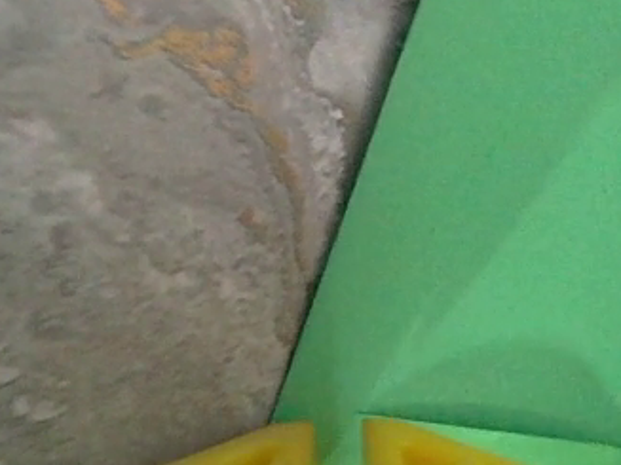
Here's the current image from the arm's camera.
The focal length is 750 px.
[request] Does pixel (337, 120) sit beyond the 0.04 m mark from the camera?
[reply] Yes.
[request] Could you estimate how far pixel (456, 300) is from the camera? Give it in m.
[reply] About 0.105 m.
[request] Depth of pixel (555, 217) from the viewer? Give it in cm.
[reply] I'd estimate 11.3 cm.
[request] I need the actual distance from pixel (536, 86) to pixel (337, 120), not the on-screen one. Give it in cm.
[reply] Around 3.3 cm.
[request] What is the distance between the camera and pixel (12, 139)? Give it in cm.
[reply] Roughly 6.3 cm.
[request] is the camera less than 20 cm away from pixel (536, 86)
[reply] Yes.
